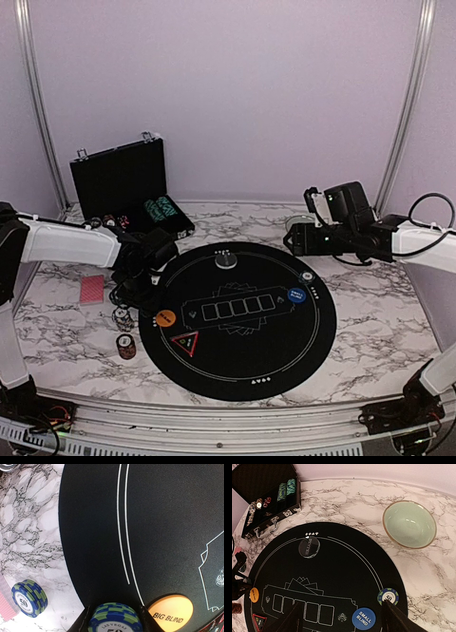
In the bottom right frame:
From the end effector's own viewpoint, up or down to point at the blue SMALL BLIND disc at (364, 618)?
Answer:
down
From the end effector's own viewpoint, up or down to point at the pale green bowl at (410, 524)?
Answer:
up
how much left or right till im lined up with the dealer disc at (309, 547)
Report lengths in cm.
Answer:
8.2 centimetres left
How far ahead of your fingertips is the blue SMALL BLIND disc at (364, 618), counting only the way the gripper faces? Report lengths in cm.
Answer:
6.7 centimetres
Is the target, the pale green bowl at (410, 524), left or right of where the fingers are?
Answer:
right
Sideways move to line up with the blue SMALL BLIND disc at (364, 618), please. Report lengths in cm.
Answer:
4.6 centimetres right
